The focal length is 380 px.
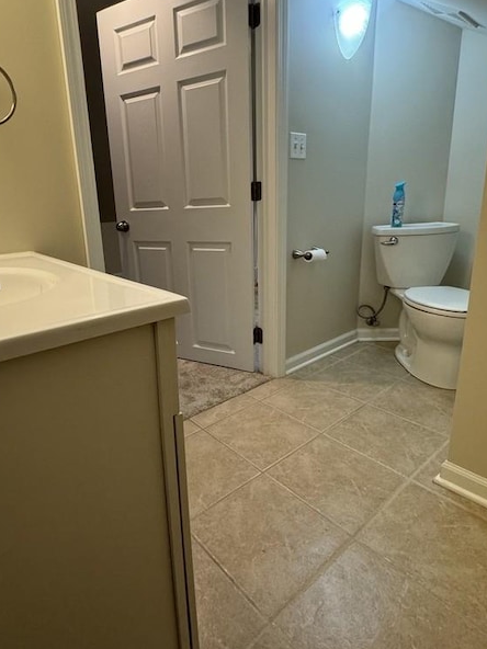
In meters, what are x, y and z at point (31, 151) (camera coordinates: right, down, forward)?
(-0.62, -0.51, 1.02)

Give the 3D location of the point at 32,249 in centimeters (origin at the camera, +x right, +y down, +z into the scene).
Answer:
(-64, -23, 108)

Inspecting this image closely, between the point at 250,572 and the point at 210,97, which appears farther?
the point at 210,97

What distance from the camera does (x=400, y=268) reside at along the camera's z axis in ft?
7.39

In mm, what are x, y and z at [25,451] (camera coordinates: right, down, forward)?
(-255, 146, 432)

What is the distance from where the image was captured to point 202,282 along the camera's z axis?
2051mm

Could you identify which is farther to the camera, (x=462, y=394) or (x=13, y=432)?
(x=462, y=394)

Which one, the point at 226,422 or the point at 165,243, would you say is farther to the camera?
the point at 165,243

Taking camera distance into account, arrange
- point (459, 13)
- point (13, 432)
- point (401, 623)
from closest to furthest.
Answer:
point (13, 432), point (401, 623), point (459, 13)

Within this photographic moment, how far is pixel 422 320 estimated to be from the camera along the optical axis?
1966mm

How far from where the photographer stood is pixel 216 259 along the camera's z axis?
1971 mm

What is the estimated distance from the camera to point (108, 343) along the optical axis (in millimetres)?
475

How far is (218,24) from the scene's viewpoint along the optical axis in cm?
161

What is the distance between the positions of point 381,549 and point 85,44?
3.20 metres

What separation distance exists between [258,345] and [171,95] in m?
1.34

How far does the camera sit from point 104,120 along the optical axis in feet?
8.74

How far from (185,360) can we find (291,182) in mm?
1164

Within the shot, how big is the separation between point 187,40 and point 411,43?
51.0 inches

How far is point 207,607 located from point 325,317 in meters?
1.60

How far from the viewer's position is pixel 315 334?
226cm

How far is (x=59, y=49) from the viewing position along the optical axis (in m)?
1.02

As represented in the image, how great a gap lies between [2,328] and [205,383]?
1.65 meters

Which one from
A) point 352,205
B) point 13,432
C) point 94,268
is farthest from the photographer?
point 352,205
